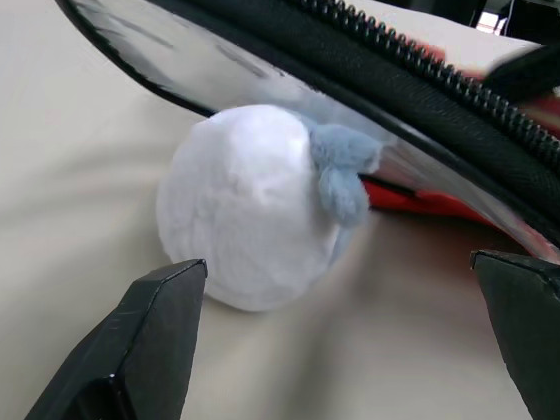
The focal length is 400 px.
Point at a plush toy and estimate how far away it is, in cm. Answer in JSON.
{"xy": [262, 198], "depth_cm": 10.8}
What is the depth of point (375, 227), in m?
0.19
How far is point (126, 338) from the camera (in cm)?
6.4
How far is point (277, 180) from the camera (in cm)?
10.8
